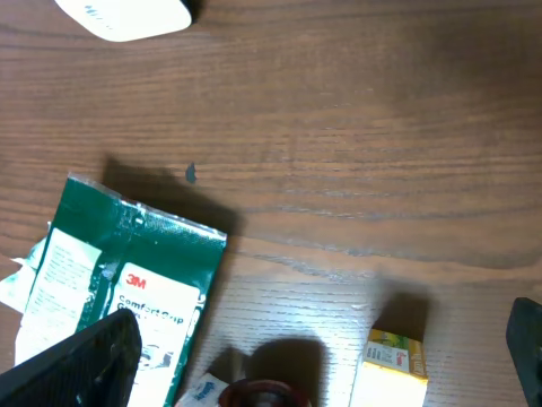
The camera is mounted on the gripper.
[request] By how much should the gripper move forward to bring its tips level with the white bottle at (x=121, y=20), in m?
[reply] 0.241 meters from the fingertips.
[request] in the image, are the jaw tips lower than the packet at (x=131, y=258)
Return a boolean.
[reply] True.
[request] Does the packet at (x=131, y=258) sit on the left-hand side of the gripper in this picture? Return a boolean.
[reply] True
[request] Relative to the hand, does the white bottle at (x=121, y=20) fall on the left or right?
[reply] Left, I think.
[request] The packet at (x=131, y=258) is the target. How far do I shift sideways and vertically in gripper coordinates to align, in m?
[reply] Move 0.135 meters left and 0.077 meters down.
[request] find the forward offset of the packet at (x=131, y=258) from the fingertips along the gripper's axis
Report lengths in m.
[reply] 0.153 meters more.
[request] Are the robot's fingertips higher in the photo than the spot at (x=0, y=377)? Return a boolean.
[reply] True.
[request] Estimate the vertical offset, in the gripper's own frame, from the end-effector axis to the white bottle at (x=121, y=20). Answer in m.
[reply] Move 0.082 meters up.
